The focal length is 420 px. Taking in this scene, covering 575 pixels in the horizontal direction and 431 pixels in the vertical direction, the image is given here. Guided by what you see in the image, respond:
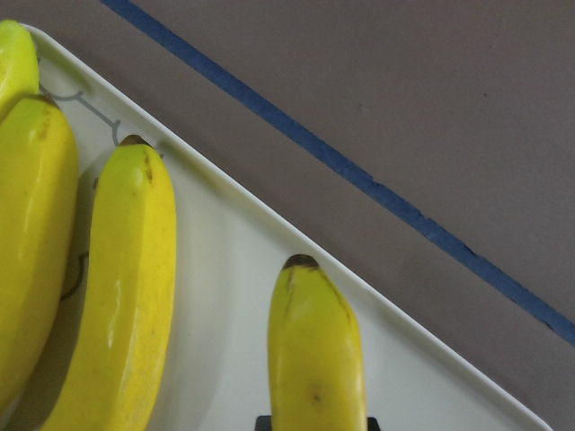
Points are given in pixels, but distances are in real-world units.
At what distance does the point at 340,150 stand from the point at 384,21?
75mm

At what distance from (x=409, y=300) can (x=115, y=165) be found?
151 millimetres

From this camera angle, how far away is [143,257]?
6.53 inches

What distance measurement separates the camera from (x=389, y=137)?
0.22 meters

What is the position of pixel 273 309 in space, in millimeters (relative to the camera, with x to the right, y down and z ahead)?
(-5, 30, 136)

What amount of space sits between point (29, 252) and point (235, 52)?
0.14 metres

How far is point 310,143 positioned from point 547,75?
0.446 feet

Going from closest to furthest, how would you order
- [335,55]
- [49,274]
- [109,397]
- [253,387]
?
[109,397] → [49,274] → [253,387] → [335,55]

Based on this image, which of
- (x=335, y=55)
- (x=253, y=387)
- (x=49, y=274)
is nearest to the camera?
(x=49, y=274)

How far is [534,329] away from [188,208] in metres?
0.18

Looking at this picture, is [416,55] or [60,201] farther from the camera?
[416,55]

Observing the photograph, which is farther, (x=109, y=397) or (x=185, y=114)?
(x=185, y=114)

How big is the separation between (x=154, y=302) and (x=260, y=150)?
0.09 meters

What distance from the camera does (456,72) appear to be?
0.736ft

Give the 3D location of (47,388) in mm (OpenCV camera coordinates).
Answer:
(-110, 78, 190)

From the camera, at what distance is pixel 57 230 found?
0.18 meters

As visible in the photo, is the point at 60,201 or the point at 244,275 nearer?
the point at 60,201

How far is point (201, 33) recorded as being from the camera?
219 millimetres

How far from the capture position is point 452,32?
0.743ft

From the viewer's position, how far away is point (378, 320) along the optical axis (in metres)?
0.20

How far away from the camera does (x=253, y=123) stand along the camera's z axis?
8.49 inches

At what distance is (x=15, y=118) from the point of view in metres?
0.18

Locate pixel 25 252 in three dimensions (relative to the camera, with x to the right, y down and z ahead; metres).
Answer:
(-0.107, 0.014, 0.170)
